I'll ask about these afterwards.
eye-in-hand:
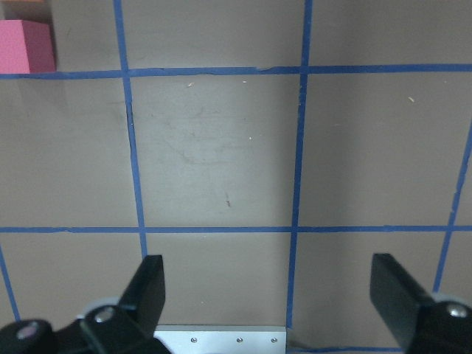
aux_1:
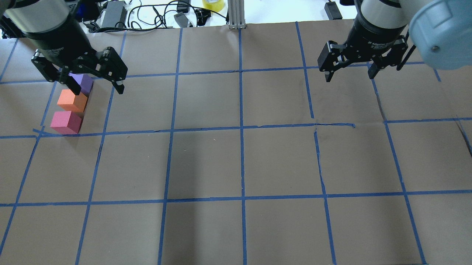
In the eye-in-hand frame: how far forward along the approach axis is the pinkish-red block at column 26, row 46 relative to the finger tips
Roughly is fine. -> 269 mm or so.
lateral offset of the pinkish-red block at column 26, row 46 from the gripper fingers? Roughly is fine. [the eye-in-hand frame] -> Roughly 269 mm left.
